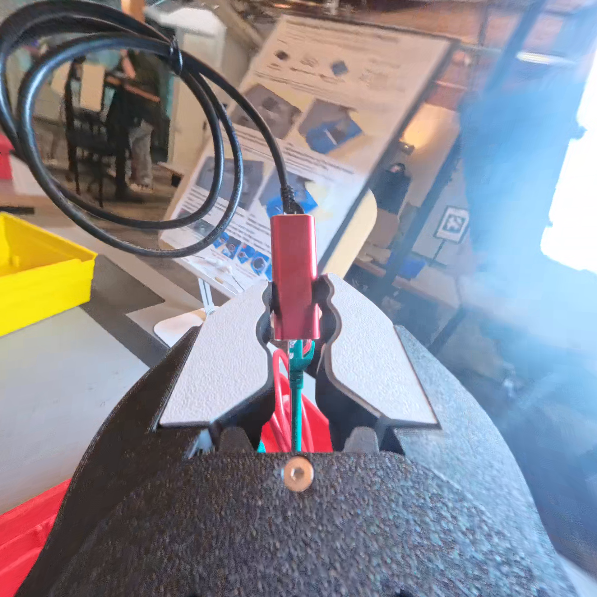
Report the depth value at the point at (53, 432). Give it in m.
Roughly 0.293 m.
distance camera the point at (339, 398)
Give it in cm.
6.9 cm from the camera.
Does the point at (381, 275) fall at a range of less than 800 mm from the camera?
No.
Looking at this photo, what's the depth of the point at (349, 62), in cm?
37.2 cm from the camera.
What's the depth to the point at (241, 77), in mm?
Roughly 4512 mm.
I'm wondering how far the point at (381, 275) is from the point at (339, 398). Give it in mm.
Looks like 1511 mm.
